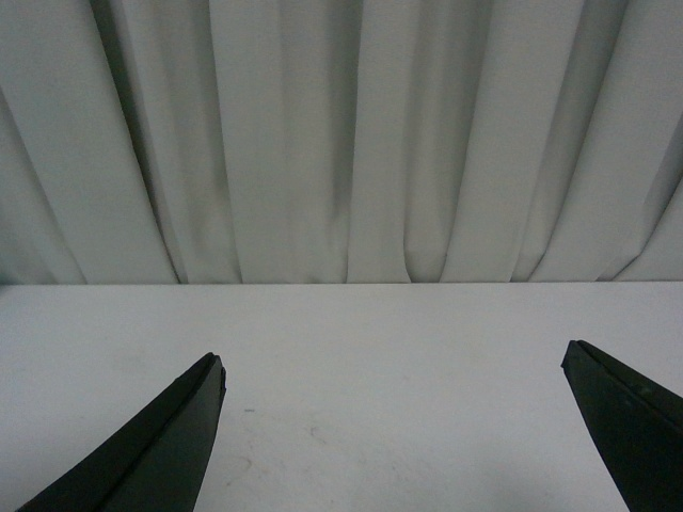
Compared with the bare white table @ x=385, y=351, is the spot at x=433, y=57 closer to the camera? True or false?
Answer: True.
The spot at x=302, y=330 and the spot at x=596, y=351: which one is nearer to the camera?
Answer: The spot at x=596, y=351.
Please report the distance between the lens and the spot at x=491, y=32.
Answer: Around 38.4 cm.
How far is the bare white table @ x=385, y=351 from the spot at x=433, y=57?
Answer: Around 31.0 cm.
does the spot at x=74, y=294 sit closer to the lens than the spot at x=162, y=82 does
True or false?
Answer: False.
